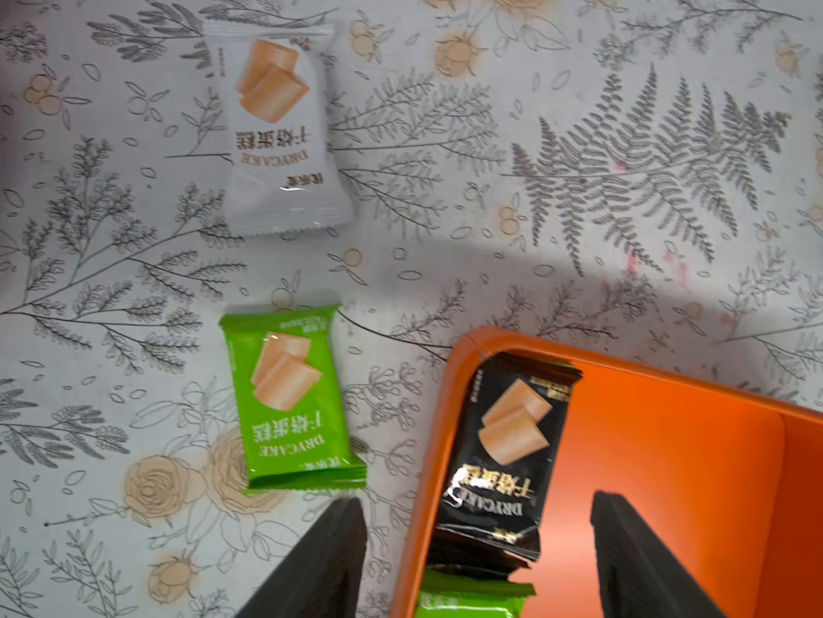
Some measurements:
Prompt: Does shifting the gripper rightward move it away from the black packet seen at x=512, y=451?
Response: No

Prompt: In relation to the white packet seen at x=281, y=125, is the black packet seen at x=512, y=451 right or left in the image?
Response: Right

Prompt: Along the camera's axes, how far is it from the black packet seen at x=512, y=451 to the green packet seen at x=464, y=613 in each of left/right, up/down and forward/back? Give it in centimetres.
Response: Left 2.0 centimetres; down 6.0 centimetres; back 0.5 centimetres

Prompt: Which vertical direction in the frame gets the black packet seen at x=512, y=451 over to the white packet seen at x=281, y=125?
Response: Up

